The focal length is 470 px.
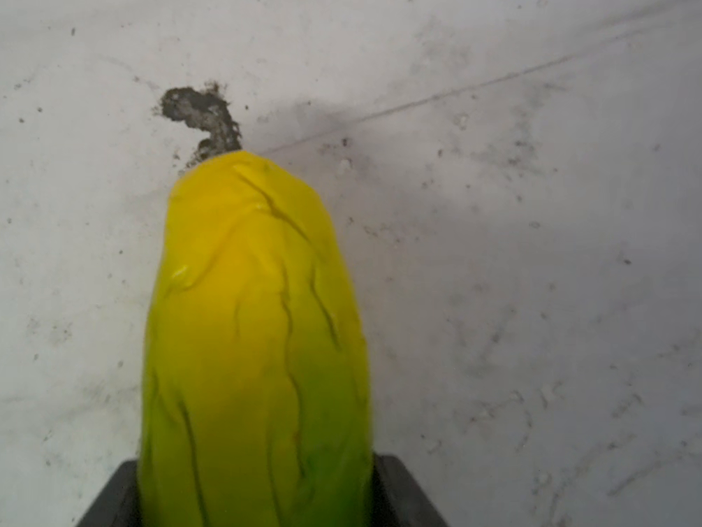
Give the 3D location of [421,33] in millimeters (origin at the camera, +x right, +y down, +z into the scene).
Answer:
(19, -62, 136)

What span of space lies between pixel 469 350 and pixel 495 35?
80mm

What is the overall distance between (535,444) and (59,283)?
0.134 meters

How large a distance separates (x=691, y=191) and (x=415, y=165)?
6.3 cm

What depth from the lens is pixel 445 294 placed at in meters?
0.129

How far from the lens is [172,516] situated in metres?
0.077

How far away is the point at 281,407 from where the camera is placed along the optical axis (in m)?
0.079

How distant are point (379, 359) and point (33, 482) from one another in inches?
4.08

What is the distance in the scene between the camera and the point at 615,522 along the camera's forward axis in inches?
4.88

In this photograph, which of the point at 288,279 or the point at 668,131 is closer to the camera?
the point at 288,279

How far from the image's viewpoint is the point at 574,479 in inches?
4.92

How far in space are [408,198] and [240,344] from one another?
0.069 m

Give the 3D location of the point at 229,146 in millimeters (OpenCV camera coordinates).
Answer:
(-37, -33, 134)

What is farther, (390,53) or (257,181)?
(390,53)

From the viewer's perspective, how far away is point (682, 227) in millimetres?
130

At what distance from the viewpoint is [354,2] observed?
137 millimetres

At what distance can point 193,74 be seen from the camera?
0.448ft

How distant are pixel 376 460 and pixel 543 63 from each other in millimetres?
104

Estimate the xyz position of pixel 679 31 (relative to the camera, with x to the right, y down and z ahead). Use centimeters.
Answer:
(8.2, -5.6, 13.4)

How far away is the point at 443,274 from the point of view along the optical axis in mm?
130
